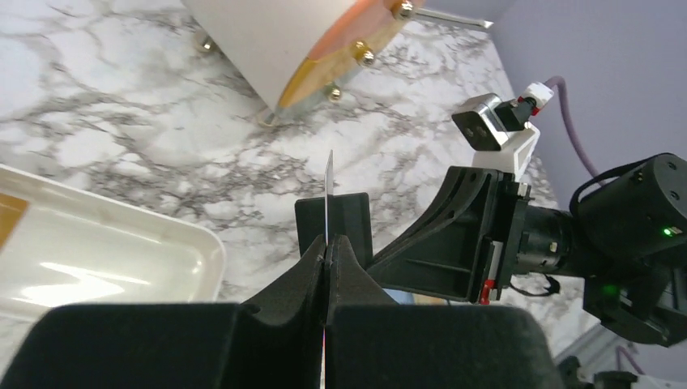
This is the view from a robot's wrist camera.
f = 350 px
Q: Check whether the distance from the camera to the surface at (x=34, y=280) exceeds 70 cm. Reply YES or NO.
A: NO.
